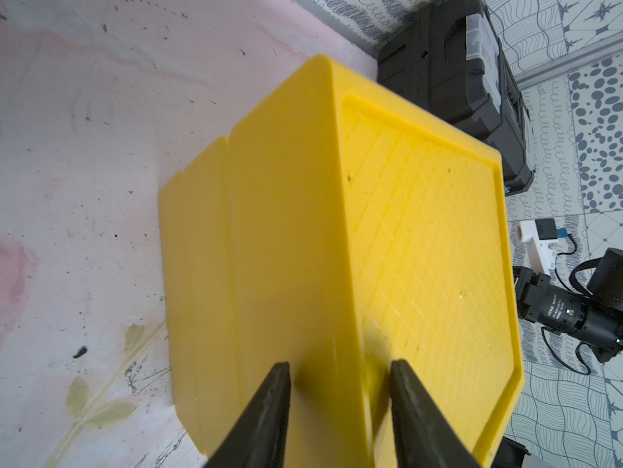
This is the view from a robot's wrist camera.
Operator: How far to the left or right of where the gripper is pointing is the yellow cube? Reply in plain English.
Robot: Estimate: 0.2 centimeters to the left.
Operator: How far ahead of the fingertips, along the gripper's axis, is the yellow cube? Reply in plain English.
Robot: 0.8 centimeters more.
